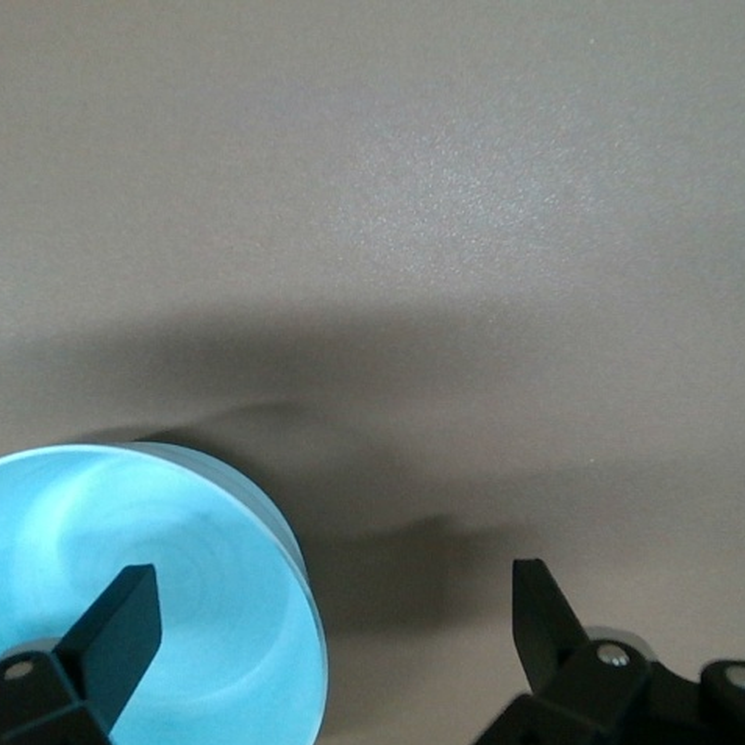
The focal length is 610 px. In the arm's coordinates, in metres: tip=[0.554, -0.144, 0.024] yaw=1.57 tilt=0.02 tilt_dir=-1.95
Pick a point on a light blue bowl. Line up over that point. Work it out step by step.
Light blue bowl: pixel (8, 553)
Spot straight below the gripper: (346, 548)
Offset right in the image ≈ -0.103 m
Offset up in the image ≈ 0.005 m
Image right, in the arm's axes = (cos(yaw), sin(yaw)) = (cos(1.57), sin(1.57)) = (0.001, 1.000)
Image up, in the arm's axes = (-sin(yaw), cos(yaw)) = (-1.000, 0.001)
Move = offset right * image right + offset up * image up = -0.103 * (0.001, 1.000) + 0.005 * (-1.000, 0.001) = (-0.005, -0.103) m
New position = tip + move = (0.554, -0.144) + (-0.005, -0.103) = (0.549, -0.247) m
Distance to move = sqrt((-0.005)^2 + (-0.103)^2) = 0.103 m
Lined up before moving (within 0.02 m)? 0.103 >= 0.02, so no
